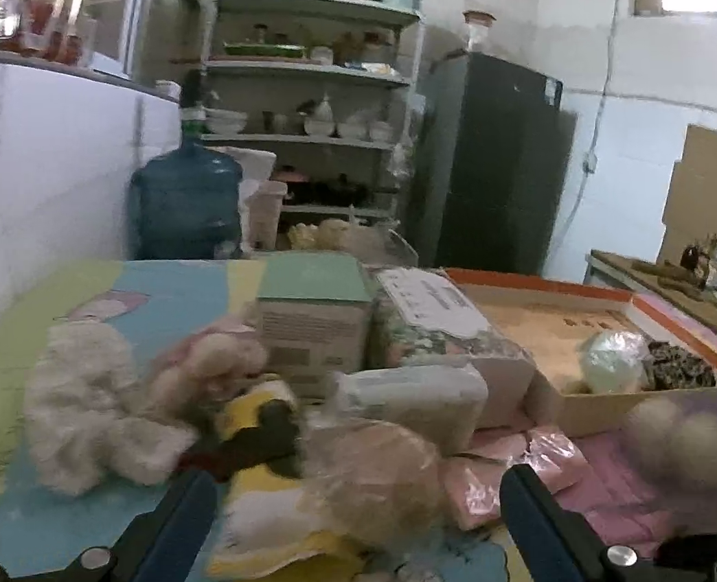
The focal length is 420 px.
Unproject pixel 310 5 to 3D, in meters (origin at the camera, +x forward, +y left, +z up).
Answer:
(1.717, 0.230, 1.420)

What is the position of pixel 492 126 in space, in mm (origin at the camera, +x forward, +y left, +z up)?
(1842, -630, 805)

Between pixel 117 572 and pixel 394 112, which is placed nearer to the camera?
pixel 117 572

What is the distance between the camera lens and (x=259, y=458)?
16.0cm

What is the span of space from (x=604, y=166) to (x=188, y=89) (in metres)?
1.88

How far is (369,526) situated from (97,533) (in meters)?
0.12

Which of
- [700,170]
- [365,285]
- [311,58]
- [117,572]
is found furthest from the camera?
[311,58]

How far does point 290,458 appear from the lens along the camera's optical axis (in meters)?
0.16

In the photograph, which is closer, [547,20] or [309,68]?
[309,68]

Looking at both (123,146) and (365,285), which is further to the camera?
(123,146)

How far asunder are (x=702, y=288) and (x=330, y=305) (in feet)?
5.00

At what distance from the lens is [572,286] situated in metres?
0.46

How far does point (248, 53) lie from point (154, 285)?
1.70 meters

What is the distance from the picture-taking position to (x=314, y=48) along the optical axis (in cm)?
192.7

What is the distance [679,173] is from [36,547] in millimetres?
2026

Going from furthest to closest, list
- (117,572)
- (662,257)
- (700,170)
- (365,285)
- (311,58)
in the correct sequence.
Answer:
(311,58)
(662,257)
(700,170)
(365,285)
(117,572)

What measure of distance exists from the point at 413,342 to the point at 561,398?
9.8cm

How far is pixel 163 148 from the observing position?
117.2cm

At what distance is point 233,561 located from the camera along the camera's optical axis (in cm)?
13.1

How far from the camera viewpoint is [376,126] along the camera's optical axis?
1.96 m

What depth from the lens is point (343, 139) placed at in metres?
1.91

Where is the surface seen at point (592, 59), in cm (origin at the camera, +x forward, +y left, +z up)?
(177.3, -123.3, 131.1)

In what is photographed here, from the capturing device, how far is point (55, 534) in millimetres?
128
